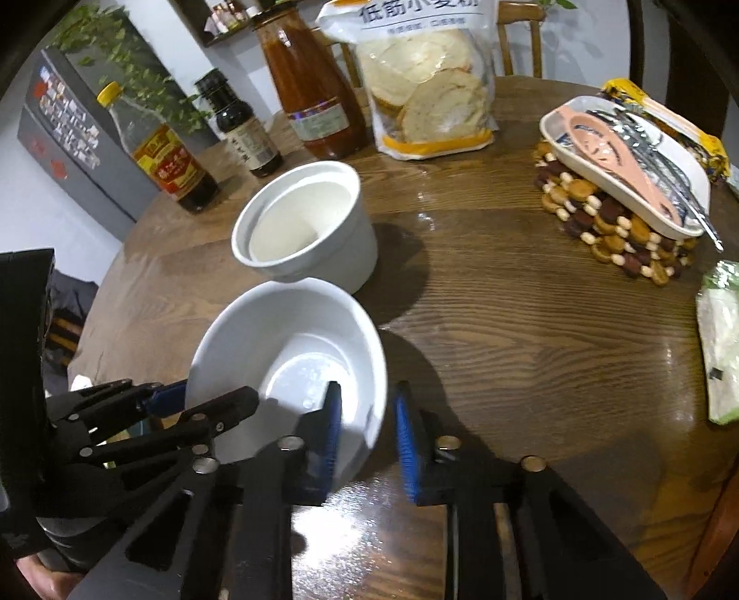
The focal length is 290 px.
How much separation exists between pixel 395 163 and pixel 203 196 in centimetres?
26.6

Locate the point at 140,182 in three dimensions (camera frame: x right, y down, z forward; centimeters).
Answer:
(-99.4, -58.9, 85.1)

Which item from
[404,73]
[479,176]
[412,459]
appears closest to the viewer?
[412,459]

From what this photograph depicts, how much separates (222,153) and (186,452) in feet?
1.796

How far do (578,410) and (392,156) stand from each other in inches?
10.02

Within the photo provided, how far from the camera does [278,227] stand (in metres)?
0.185

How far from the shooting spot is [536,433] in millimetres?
118

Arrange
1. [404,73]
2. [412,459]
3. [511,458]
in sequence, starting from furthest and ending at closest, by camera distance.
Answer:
1. [404,73]
2. [511,458]
3. [412,459]

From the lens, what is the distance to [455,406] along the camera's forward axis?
0.455 ft

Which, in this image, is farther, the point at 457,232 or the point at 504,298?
the point at 457,232

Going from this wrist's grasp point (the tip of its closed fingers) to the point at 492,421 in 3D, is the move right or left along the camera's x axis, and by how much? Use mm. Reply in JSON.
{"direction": "right", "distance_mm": 63}

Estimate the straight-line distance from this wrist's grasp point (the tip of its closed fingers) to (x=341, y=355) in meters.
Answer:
0.038

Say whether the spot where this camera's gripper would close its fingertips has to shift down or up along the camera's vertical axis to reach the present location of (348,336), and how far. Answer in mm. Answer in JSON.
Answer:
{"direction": "up", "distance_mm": 26}

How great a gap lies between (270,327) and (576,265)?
19.9 centimetres

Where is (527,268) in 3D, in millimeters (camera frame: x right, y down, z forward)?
(101, -30, 158)

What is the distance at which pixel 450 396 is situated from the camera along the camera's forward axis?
142 millimetres

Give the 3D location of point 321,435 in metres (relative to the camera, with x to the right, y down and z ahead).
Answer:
(-0.015, 0.038, 0.084)

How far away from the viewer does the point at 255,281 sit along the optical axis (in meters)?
0.227

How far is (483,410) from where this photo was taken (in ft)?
0.437

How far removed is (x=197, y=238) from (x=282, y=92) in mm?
202

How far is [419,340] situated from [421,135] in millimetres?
170

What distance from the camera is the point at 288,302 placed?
152mm

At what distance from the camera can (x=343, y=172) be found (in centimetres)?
15.7

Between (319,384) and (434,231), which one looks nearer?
(319,384)

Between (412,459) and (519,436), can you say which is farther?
(519,436)

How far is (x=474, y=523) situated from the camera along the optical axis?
0.048 m

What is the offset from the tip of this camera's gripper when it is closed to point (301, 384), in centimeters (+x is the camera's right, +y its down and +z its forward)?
(-4.1, 0.5, 3.7)
